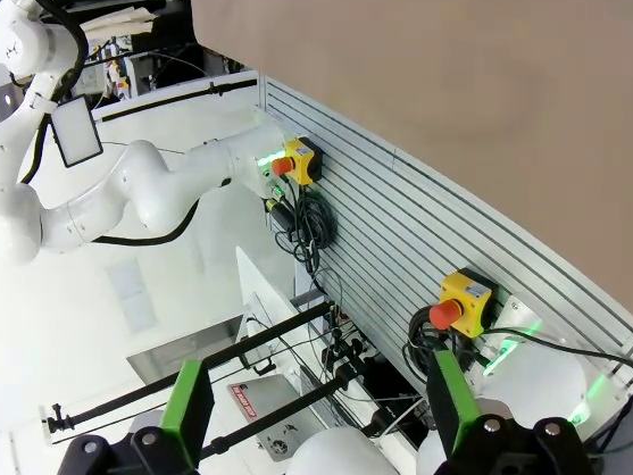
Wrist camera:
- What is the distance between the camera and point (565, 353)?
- Close to 0.479 m.
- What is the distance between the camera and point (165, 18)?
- Close to 2.391 m.
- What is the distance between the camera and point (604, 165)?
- Close to 0.270 m.
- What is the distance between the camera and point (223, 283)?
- Close to 1.908 m.
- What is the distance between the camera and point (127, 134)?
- Close to 1.144 m.
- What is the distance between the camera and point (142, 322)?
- Close to 1.783 m.
